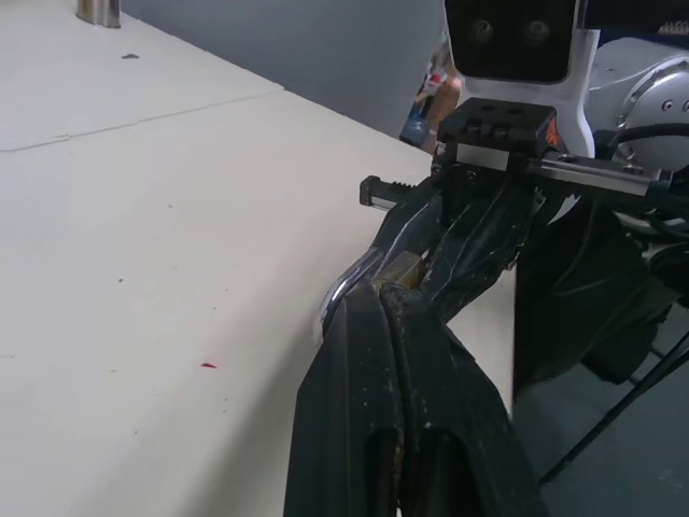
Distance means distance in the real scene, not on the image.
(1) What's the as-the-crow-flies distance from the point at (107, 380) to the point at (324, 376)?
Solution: 6.2 inches
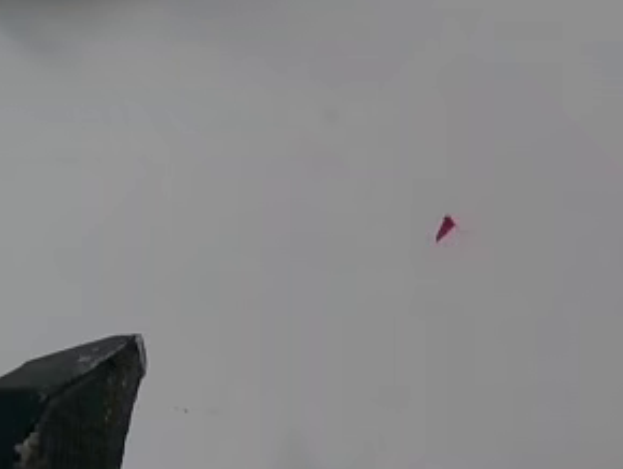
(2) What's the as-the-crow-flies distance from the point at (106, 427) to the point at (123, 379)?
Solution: 0.3 inches
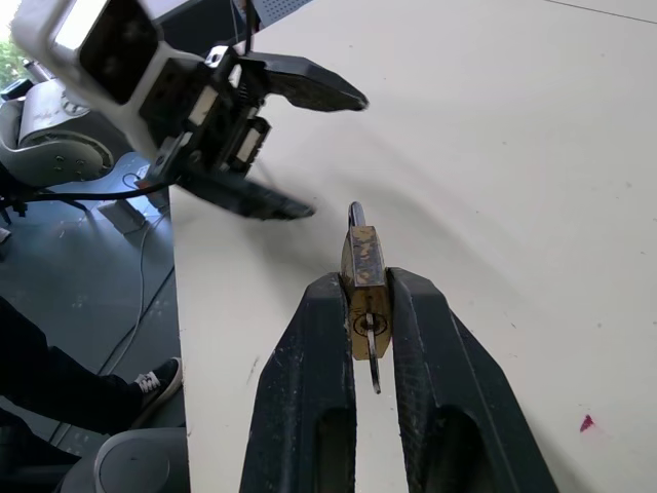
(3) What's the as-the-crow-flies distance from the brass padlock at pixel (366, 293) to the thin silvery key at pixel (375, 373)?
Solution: 0.9 inches
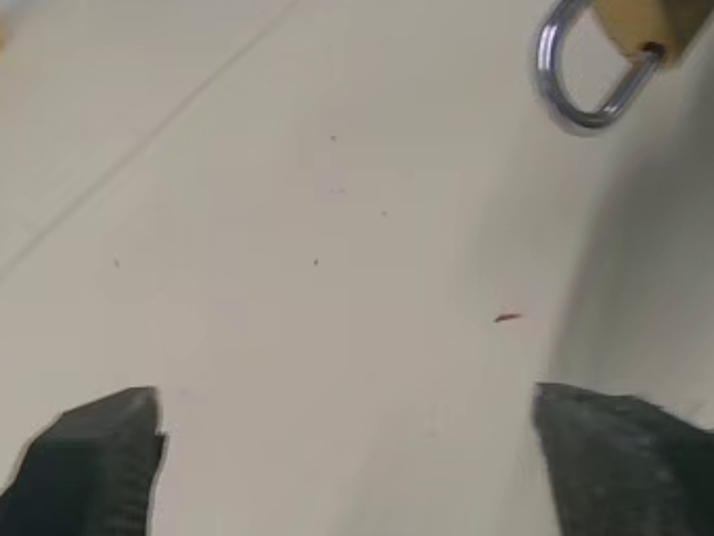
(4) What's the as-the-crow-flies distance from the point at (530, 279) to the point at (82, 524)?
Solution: 7.1 inches
